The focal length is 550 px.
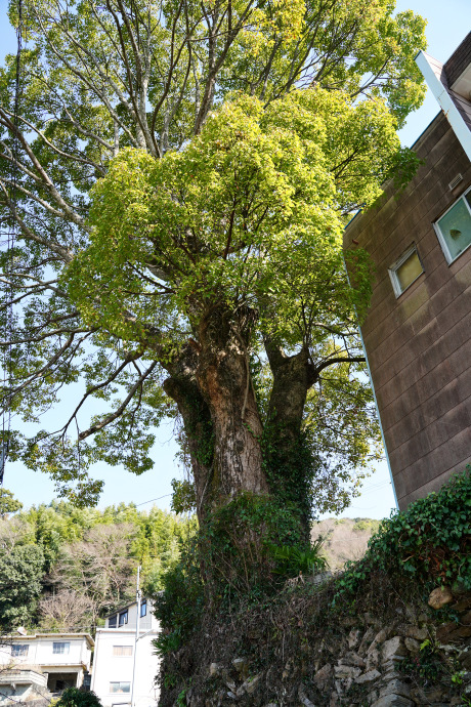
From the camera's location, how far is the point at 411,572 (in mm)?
5750

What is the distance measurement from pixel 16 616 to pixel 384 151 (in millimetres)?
37499

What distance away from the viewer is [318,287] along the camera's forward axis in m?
9.92

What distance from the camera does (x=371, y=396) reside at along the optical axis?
45.9ft

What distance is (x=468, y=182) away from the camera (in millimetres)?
8234

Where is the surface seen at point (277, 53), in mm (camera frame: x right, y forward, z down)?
(1169, 15008, -8242)

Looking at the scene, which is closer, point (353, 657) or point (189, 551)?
point (353, 657)

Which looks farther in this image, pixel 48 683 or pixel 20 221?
pixel 48 683

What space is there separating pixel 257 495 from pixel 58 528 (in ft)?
126

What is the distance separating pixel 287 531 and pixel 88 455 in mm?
7808

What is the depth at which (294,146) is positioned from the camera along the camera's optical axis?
30.0 ft

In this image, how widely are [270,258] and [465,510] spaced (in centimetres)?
528

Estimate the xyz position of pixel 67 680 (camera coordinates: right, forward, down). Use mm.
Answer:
(-10221, 33094, 19852)

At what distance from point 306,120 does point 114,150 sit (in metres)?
6.30

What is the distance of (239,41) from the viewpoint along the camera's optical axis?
13.8m

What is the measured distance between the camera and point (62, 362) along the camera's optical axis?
49.1ft

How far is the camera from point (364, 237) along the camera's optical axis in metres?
10.9

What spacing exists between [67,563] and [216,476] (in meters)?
33.8

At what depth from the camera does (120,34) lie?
1216cm

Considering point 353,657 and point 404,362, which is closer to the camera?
point 353,657

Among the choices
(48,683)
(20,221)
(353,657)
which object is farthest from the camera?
(48,683)

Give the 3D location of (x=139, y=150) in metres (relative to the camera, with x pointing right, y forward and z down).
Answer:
(-1.74, 9.91, -3.69)

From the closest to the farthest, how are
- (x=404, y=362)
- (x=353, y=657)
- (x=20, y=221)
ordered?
(x=353, y=657)
(x=404, y=362)
(x=20, y=221)
